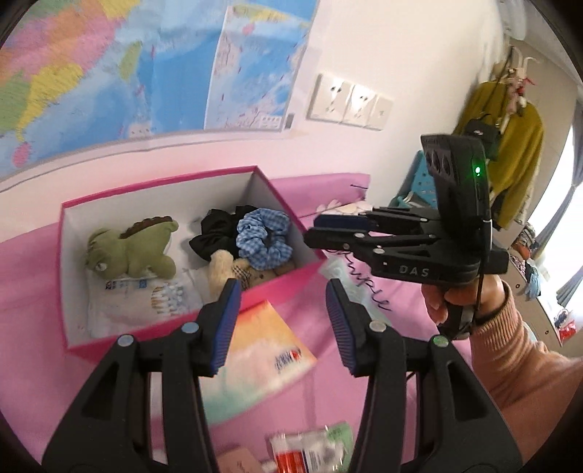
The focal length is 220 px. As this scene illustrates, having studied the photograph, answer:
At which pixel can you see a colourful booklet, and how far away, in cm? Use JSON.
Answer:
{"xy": [261, 356], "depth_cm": 17.9}

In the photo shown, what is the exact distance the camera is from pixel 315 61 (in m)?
0.267

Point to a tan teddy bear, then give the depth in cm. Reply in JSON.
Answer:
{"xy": [239, 270], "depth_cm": 24.3}

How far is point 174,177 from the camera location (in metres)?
0.247

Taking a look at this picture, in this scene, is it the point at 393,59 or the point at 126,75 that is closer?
the point at 126,75

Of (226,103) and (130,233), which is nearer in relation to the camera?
(130,233)

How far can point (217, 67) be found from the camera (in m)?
0.212

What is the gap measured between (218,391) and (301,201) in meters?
0.368

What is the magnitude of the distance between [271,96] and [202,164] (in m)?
0.141

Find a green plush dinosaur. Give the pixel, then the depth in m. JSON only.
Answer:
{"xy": [127, 249], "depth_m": 0.211}

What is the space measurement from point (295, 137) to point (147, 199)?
0.257m

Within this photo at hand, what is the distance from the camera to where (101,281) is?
209mm

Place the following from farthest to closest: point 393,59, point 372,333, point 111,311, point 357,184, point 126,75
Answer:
point 357,184 → point 393,59 → point 111,311 → point 126,75 → point 372,333

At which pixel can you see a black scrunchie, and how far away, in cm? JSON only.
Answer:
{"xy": [214, 235], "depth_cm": 27.2}

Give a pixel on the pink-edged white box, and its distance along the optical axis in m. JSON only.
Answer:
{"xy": [157, 183], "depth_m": 0.237}

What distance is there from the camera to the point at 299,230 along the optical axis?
0.877 feet

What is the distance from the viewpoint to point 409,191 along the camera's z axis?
779mm

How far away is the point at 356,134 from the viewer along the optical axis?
436 mm

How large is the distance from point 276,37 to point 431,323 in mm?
509

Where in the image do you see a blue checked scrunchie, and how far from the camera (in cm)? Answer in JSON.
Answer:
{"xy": [265, 239], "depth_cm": 26.5}

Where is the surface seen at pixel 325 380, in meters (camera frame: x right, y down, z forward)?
(0.050, 0.178, 0.219)

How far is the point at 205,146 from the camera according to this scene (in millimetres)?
288

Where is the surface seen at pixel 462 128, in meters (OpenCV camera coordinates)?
(0.862, -0.489, 0.732)
